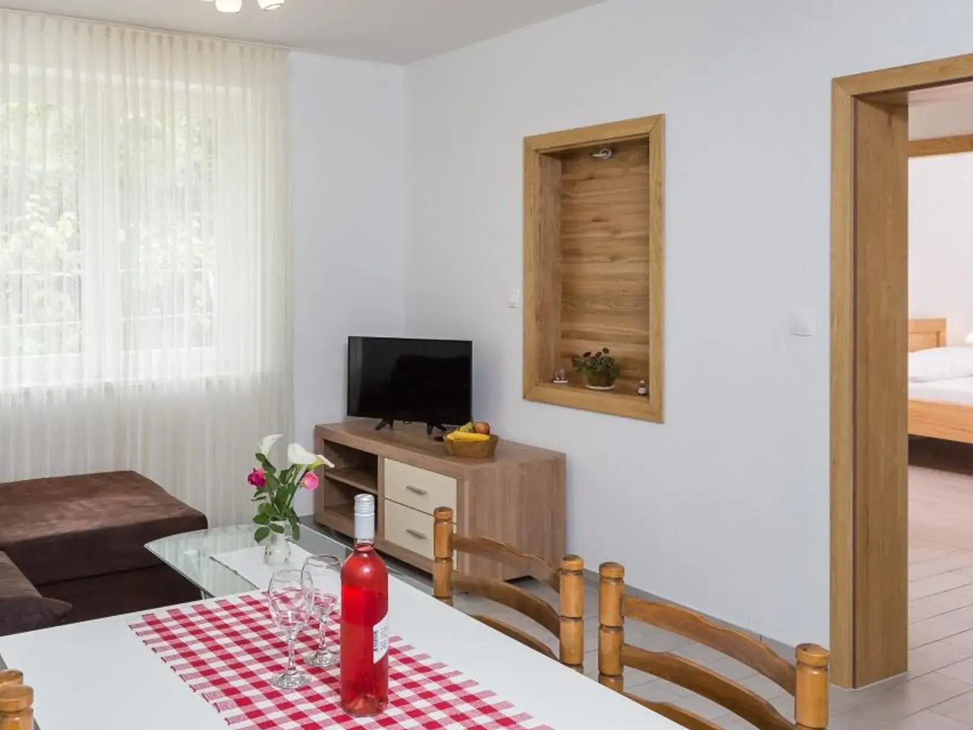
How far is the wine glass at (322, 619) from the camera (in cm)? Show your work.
Edges: (321, 555), (321, 668)
Real span ≈ 19.7 cm
Span in pixels = 668 − 555 = 113 px
Focal length ≈ 1020 px
Depth = focal length × real span ÷ span in pixels = 1020 × 19.7 ÷ 113 = 177.8 cm
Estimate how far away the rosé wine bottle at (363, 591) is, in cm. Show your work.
Edges: (364, 493), (363, 716)
Real span ≈ 33.8 cm
Span in pixels = √((364 − 363)² + (716 − 493)²) = 223 px
Depth = focal length × real span ÷ span in pixels = 1020 × 33.8 ÷ 223 = 154.6 cm
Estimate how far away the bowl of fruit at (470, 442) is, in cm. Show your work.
Edges: (443, 440), (498, 440)
Real span ≈ 25.6 cm
Span in pixels = 498 − 443 = 55 px
Depth = focal length × real span ÷ span in pixels = 1020 × 25.6 ÷ 55 = 474.8 cm
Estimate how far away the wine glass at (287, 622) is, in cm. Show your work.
Edges: (288, 568), (288, 689)
Real span ≈ 21.9 cm
Span in pixels = 689 − 568 = 121 px
Depth = focal length × real span ÷ span in pixels = 1020 × 21.9 ÷ 121 = 184.6 cm
